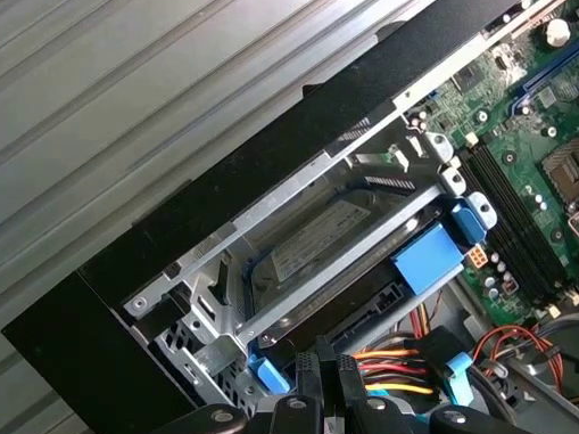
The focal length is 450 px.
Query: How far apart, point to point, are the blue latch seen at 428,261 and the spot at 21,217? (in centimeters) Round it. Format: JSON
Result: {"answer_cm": 29}
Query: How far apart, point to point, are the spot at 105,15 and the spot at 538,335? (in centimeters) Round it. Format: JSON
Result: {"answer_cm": 41}
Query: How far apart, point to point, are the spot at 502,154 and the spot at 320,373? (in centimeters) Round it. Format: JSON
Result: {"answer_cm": 28}
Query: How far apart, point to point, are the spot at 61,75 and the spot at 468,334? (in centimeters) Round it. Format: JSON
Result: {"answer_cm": 37}
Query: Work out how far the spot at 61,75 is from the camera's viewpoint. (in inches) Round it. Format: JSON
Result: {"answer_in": 12}
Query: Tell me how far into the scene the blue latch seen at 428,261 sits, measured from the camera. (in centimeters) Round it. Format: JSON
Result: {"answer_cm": 19}
